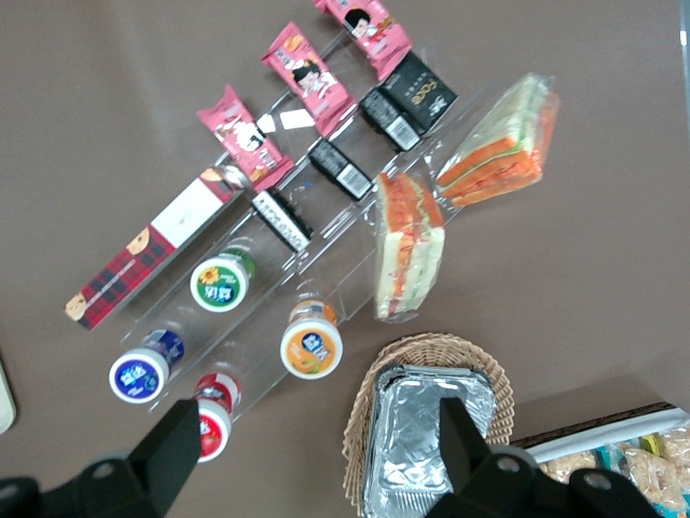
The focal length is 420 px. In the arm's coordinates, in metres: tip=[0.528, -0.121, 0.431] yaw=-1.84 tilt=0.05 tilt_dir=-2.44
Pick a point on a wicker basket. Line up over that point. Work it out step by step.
Wicker basket: at (432, 350)
Spot straight below the gripper: (330, 248)
Offset right in the image ≈ 0.137 m
Offset up in the image ≈ -0.141 m
Image right, in the arm's axes = (cos(yaw), sin(yaw)) = (cos(-1.84), sin(-1.84)) = (-0.266, -0.964)
Image up, in the arm's axes = (-sin(yaw), cos(yaw)) = (0.964, -0.266)
Move = offset right × image right + offset up × image up = 0.137 × (-0.266, -0.964) + (-0.141) × (0.964, -0.266) = (-0.172, -0.095) m
New position = tip + move = (0.528, -0.121) + (-0.172, -0.095) = (0.356, -0.216) m
Length of the move = √((-0.172)² + (-0.095)²) = 0.196 m
Lined up already (within 0.02 m)? 0.196 ≥ 0.02, so no
